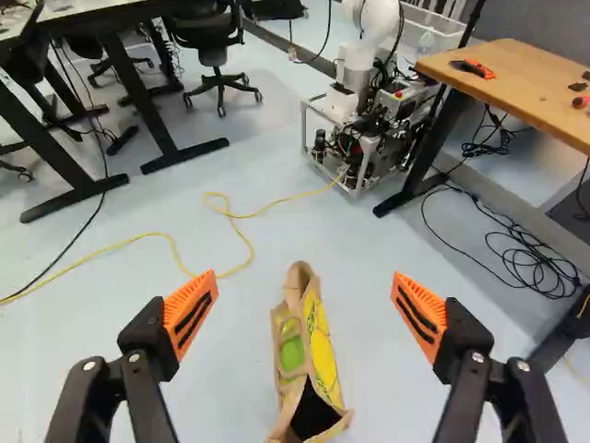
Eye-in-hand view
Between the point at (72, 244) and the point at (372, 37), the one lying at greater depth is the point at (72, 244).
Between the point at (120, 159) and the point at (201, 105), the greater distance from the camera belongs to the point at (201, 105).
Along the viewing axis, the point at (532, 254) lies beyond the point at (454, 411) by one thousand one millimetres.
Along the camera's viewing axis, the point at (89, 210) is one thousand two hundred forty-six millimetres out.
